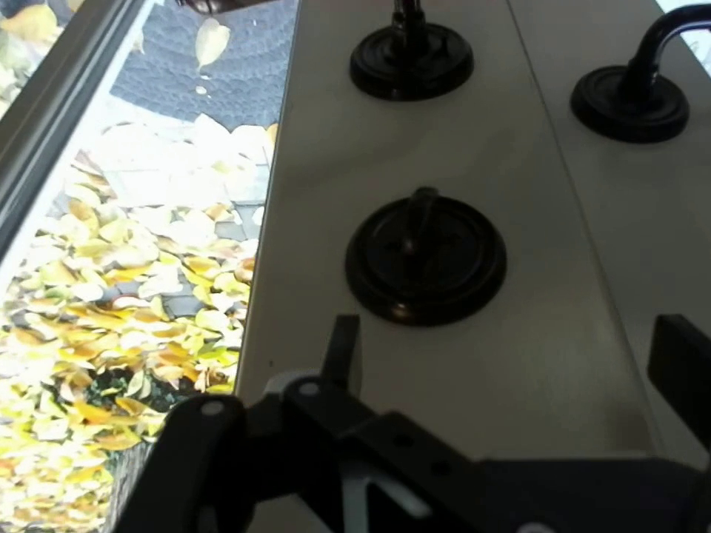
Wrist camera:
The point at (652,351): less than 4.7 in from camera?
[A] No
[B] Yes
[A]
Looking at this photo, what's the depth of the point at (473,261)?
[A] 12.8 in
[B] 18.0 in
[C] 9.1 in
[C]
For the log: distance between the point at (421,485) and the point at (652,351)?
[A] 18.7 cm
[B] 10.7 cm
[B]
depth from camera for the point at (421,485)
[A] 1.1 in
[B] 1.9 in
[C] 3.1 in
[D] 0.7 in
[C]
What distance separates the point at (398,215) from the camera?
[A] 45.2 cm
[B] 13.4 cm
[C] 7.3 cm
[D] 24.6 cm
[D]
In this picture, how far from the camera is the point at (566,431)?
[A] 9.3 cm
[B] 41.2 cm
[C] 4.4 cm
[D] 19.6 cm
[D]
